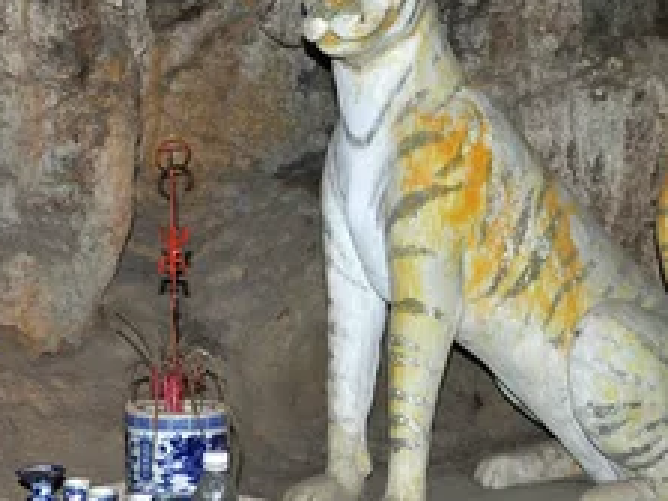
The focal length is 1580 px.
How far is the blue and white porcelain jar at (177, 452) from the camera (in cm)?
461.3
